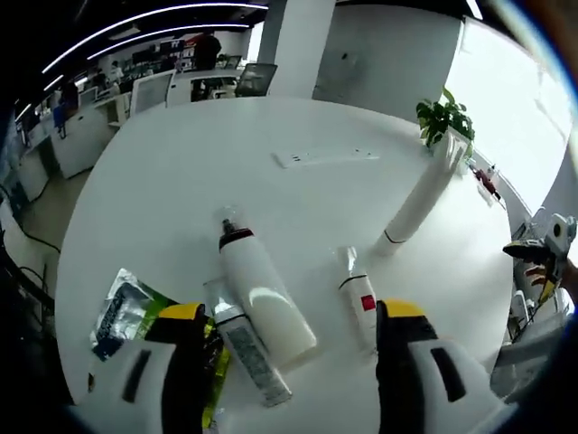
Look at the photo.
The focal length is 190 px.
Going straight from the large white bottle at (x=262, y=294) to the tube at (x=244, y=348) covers 0.049 m.
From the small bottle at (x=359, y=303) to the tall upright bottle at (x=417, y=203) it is 0.121 m.
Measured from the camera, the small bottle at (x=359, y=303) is 0.163 m away.
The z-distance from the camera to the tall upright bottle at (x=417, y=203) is 0.175 m.
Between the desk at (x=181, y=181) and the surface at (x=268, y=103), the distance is 0.577 m.
